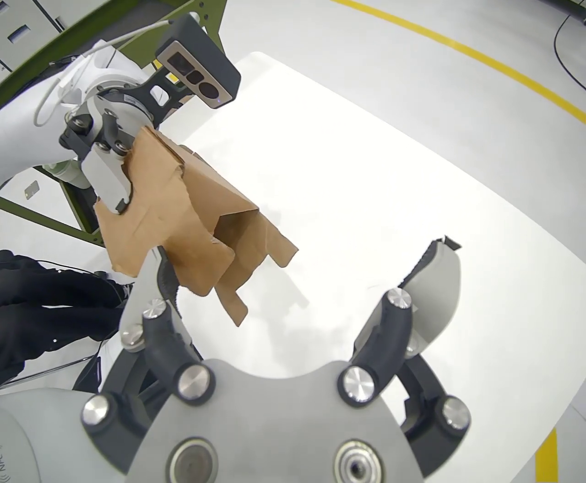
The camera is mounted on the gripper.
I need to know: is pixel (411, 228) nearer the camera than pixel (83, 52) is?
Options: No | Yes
Yes
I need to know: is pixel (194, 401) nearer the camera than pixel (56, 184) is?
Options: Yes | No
Yes
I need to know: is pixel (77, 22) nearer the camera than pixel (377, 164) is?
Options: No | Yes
No
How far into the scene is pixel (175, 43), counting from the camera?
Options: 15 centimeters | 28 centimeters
15 centimeters
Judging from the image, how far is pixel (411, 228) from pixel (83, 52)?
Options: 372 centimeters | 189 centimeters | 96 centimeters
96 centimeters
